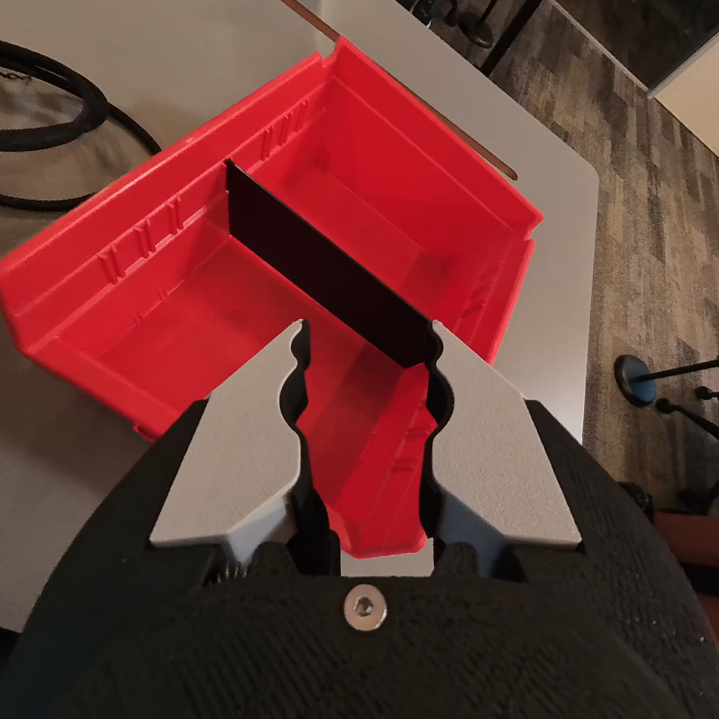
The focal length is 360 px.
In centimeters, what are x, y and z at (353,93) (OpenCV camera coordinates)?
(-0.4, -21.3, 28.9)

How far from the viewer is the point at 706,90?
9.310 feet

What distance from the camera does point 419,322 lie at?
0.830 feet

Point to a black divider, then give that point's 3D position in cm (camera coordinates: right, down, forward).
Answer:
[324, 269], at (-2.4, -6.4, 25.8)

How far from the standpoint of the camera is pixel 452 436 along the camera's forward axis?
8.2 cm

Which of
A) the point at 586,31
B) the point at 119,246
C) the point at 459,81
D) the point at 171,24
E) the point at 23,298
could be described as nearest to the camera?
the point at 23,298

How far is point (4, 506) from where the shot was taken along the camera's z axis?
19.8 cm

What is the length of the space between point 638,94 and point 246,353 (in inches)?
162.99

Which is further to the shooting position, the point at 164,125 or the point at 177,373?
the point at 164,125

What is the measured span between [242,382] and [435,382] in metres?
0.054

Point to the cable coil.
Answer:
[20,109]

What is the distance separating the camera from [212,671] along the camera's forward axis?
0.045 metres

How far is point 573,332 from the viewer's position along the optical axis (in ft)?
1.426

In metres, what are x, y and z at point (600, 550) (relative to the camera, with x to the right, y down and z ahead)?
(0.040, 0.032, 0.060)

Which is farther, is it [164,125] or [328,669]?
[164,125]

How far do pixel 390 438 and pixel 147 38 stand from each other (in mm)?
407

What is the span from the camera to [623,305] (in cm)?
181.3

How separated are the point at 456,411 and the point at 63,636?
0.079 m

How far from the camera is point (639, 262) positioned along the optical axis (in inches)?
79.29

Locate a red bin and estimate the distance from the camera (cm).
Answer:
(123,250), 19.2 cm
